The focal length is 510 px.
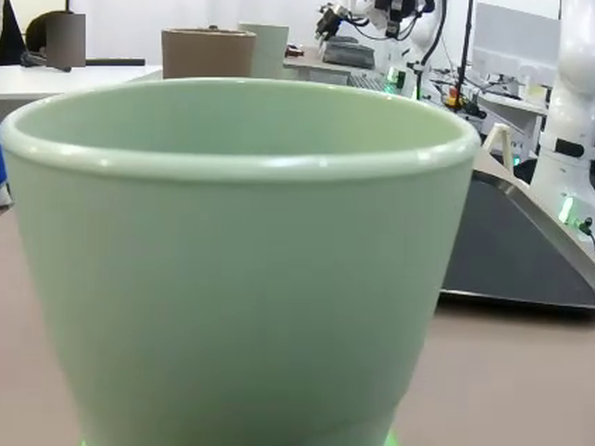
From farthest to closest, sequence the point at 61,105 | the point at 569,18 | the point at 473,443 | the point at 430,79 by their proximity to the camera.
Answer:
1. the point at 430,79
2. the point at 569,18
3. the point at 473,443
4. the point at 61,105

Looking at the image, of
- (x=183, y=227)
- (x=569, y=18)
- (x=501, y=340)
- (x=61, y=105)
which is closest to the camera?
(x=183, y=227)

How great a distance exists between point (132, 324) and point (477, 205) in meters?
0.52

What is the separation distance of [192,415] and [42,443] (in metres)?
0.15

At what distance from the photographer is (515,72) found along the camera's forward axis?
226.7cm

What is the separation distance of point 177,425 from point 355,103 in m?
0.07

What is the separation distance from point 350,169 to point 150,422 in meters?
0.05

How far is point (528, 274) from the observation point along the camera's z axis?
0.38 meters

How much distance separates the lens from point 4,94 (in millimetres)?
1041

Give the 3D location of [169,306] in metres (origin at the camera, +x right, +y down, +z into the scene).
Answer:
(-0.015, 0.010, 0.059)

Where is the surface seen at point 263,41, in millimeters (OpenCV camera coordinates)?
(-50, -294, 787)

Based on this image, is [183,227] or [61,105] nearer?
[183,227]

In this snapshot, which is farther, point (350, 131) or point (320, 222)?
point (350, 131)

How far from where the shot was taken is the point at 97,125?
3.79 inches

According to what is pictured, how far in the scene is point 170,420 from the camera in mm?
68

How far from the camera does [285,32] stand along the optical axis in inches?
31.40

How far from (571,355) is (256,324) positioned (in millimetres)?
297

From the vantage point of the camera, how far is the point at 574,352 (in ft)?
0.94

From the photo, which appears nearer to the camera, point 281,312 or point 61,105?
point 281,312

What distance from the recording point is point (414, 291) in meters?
0.07

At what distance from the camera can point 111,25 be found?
2.67 m

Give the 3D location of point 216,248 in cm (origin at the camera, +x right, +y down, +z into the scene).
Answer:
(-0.9, 0.3, 5.6)

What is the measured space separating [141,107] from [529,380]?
25.0cm
